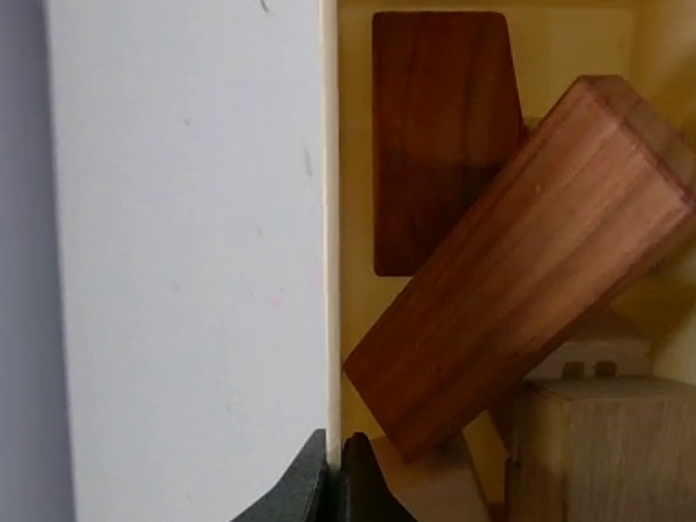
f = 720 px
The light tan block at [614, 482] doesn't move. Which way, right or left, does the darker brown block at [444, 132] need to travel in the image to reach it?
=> Right
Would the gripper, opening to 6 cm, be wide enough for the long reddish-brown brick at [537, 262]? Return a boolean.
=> True
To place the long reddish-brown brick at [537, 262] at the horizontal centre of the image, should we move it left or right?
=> Left
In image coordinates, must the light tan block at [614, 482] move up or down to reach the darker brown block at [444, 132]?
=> Up
